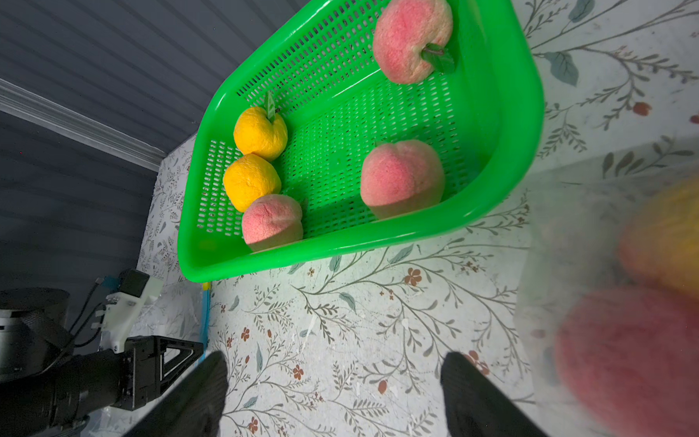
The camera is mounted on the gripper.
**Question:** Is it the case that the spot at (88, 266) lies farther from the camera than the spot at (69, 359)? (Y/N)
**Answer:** Y

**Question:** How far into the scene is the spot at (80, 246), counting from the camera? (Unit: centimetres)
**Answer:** Looking through the camera, the spot at (80, 246) is about 59.0 centimeters away.

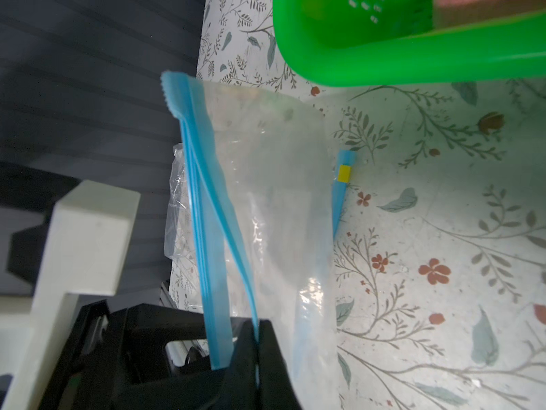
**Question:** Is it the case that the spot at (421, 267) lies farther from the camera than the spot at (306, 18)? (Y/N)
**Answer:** Y

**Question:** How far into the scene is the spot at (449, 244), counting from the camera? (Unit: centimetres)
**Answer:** Looking through the camera, the spot at (449, 244) is about 15.8 centimeters away.

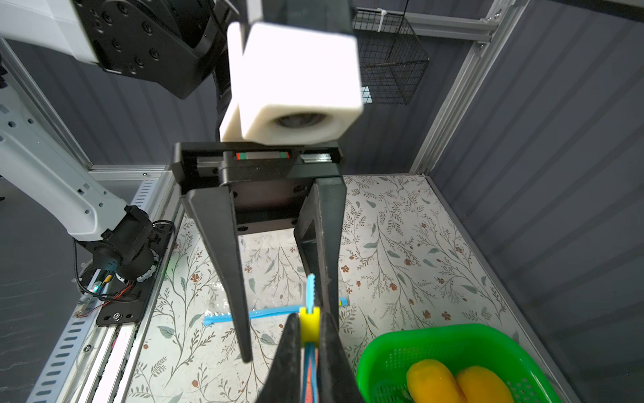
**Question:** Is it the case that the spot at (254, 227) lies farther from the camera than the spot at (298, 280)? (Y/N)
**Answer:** N

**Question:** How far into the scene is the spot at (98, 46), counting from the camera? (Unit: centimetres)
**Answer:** Looking through the camera, the spot at (98, 46) is about 13.7 centimeters away.

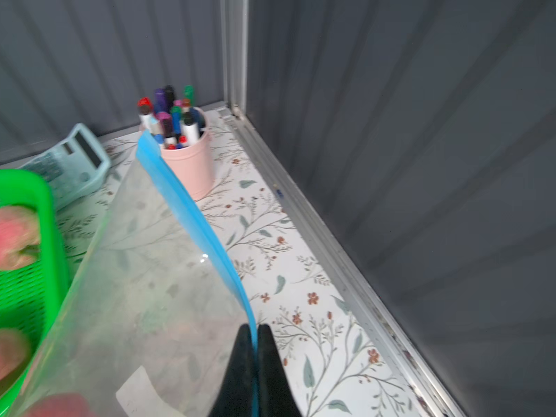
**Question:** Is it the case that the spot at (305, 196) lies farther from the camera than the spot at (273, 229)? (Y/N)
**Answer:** Y

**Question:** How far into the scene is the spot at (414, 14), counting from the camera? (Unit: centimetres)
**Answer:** Looking through the camera, the spot at (414, 14) is about 22.3 centimeters away.

